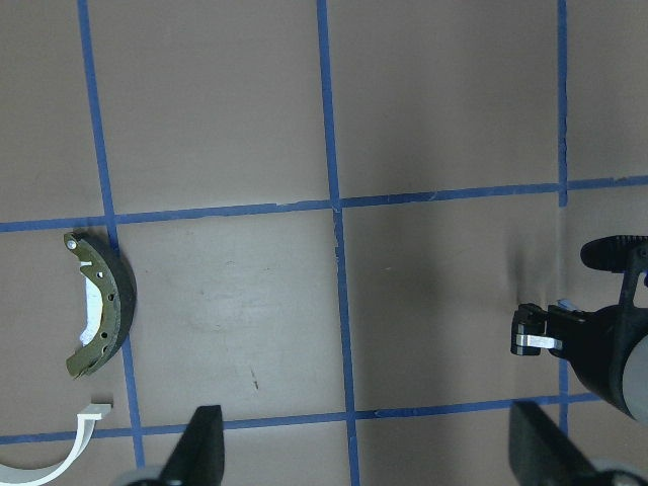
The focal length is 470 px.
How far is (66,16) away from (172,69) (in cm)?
11.3

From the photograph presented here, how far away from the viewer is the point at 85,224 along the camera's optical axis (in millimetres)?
500

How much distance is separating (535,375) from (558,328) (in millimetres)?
184

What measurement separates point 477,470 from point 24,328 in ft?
1.769

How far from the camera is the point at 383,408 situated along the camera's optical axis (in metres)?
0.542

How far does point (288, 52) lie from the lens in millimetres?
474

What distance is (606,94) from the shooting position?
0.485m

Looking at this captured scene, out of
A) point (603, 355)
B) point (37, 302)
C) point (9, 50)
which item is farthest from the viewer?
point (37, 302)

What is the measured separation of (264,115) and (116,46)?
0.160m

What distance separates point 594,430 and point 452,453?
169 millimetres

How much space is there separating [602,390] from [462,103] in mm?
295

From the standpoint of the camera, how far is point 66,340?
522mm

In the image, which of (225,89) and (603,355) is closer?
(603,355)

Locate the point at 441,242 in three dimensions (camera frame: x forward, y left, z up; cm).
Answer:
(51.0, -11.8, 0.1)

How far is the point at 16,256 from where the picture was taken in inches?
19.85

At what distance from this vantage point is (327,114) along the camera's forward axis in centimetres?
48.5

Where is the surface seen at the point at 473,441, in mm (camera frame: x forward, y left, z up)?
(551, -165, -232)

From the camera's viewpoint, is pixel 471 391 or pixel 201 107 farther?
pixel 471 391

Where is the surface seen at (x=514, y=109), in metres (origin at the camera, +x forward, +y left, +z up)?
(0.486, -0.188, 0.137)

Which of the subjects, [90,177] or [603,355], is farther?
[90,177]

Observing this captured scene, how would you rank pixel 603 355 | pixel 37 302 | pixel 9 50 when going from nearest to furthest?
pixel 603 355 < pixel 9 50 < pixel 37 302

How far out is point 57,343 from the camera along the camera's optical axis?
20.56 inches

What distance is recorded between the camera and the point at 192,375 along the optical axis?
0.532m
